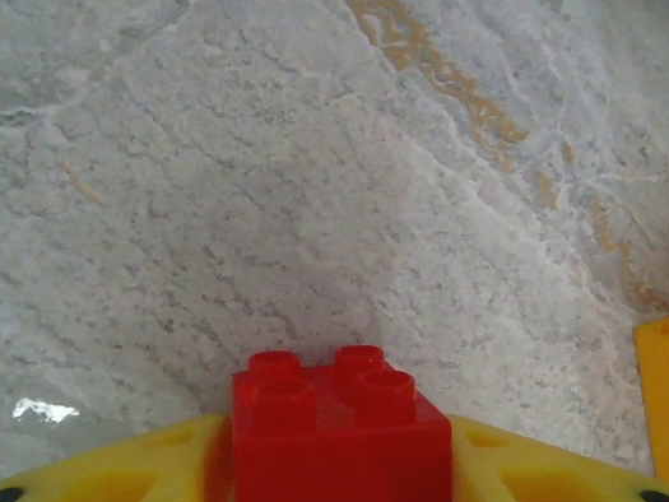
sensor-to-point (626, 41) distance - 0.110 metres
measured distance point (260, 168) to point (359, 210) - 0.021 metres
measured depth of point (400, 280) - 0.103 metres
point (654, 321) camera depth - 0.116 metres
